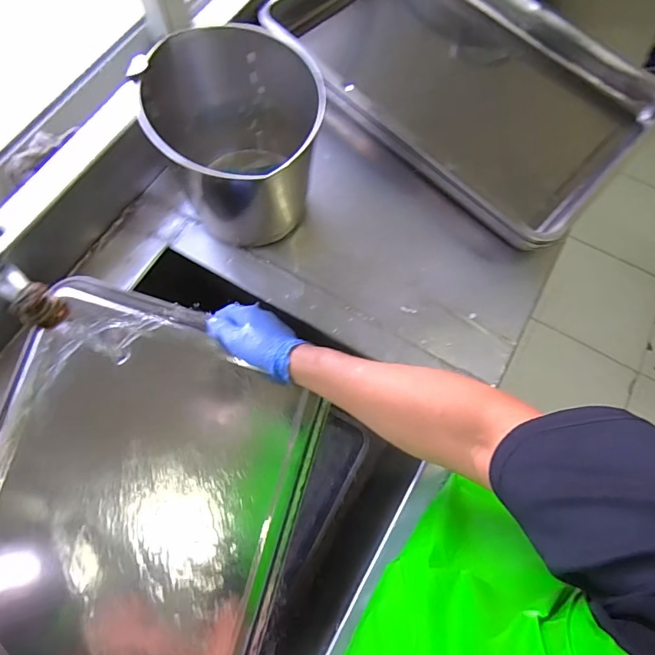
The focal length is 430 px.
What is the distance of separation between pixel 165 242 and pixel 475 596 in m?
0.564

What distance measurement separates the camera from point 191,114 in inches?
22.06

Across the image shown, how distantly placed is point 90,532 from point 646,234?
1965 millimetres

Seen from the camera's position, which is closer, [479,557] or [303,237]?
[479,557]

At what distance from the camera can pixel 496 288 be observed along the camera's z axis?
64.0 centimetres

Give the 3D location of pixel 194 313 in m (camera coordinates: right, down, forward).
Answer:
(-0.181, -0.019, 0.589)

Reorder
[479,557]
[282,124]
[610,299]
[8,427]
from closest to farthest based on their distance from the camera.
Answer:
1. [479,557]
2. [8,427]
3. [282,124]
4. [610,299]

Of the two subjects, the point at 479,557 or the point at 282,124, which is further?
the point at 282,124

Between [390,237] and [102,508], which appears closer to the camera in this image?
[102,508]

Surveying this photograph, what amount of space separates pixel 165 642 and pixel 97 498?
17.9 centimetres

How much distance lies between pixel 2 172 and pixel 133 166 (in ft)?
0.528

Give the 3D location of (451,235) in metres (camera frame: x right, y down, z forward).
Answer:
(0.192, -0.143, 0.669)

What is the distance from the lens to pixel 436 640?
27.3 cm

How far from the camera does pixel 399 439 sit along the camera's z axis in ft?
1.362

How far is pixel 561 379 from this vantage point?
131.5cm

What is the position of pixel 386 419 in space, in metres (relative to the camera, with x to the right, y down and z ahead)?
(0.056, 0.088, 0.414)

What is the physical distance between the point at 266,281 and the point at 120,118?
303 millimetres

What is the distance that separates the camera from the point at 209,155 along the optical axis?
2.050ft

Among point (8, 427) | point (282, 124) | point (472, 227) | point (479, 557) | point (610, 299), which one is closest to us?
point (479, 557)

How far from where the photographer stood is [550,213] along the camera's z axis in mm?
647

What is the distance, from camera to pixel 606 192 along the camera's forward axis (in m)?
1.663

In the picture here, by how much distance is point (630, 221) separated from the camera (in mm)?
1652

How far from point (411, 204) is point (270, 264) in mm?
249
